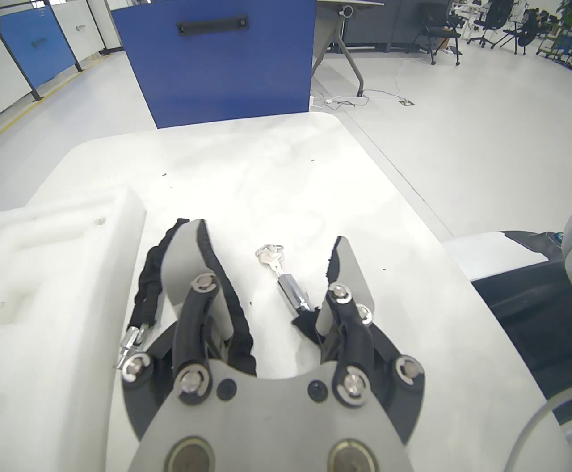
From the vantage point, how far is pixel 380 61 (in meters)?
2.964

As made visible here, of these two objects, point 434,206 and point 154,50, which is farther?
point 434,206

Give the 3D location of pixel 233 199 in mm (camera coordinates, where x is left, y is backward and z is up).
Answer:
(60, -318, 60)

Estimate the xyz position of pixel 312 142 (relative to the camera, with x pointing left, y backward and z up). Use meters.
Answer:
(-0.076, -0.417, 0.192)

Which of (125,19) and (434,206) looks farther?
(434,206)

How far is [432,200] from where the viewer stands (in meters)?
1.189

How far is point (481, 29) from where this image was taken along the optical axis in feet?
12.177

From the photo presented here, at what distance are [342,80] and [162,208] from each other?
3011 millimetres

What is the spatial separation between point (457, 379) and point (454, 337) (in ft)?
0.119

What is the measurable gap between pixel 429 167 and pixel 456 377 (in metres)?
1.608

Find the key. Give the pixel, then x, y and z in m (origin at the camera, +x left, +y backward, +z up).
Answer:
[269,256], at (0.005, -0.250, -0.019)

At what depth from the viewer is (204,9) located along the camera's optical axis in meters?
0.382

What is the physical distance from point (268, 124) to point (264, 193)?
0.244 meters

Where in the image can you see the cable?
(147,276)

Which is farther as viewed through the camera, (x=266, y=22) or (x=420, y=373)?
(x=266, y=22)

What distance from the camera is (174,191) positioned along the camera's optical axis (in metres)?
0.336

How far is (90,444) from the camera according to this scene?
133mm

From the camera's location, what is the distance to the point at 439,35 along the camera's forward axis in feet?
9.541

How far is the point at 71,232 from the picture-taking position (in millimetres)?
249
